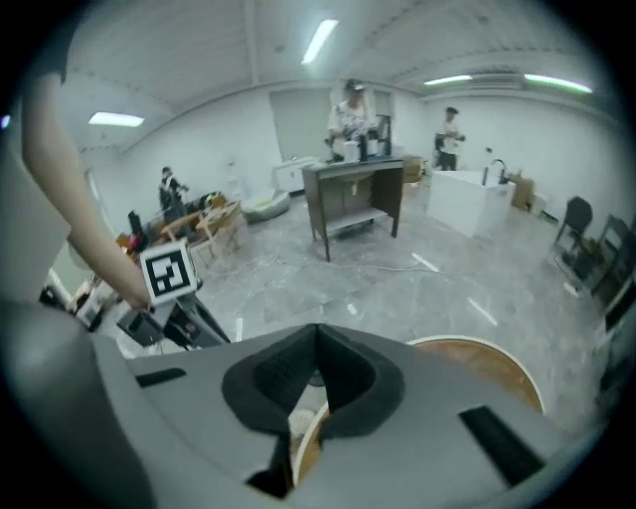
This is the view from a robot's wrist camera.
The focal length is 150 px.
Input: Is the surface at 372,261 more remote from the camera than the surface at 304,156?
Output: Nope.
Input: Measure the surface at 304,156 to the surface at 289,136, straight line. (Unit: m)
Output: 0.60
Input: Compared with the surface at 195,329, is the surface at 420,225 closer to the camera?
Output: Nope.
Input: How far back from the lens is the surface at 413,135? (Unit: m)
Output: 3.15
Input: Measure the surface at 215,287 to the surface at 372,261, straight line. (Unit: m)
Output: 1.44
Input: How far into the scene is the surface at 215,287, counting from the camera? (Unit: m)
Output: 1.25
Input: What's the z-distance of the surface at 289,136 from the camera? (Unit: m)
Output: 3.02
